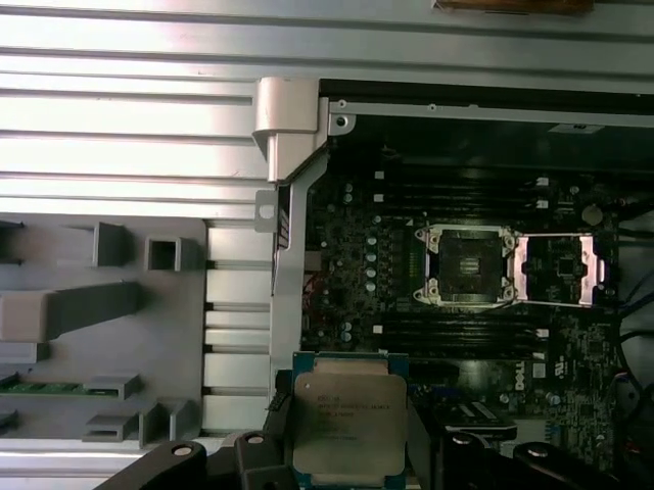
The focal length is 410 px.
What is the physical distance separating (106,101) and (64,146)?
5.9 centimetres

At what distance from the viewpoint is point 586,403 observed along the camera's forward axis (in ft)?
1.221

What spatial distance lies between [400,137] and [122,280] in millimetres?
280

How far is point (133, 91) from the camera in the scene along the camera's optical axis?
38.6 cm

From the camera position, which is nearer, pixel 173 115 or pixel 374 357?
pixel 374 357

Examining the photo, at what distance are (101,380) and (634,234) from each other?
523 mm

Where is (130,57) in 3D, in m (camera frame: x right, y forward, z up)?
(-0.188, 0.386, 0.186)

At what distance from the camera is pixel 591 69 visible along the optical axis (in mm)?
401

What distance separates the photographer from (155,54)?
387mm

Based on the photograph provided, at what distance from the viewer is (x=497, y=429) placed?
0.298m

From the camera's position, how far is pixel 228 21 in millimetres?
389

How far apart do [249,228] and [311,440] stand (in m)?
0.260

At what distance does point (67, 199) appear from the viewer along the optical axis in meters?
0.383

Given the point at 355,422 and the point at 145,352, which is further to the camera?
the point at 145,352

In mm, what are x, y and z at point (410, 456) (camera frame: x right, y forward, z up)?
(31, 145, -75)

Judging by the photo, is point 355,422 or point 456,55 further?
point 456,55

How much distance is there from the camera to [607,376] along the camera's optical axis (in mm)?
373

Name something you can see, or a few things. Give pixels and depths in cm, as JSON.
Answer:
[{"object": "processor socket", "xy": [466, 265], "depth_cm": 37.0}, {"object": "green memory stick", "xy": [40, 386], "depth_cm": 35.9}]
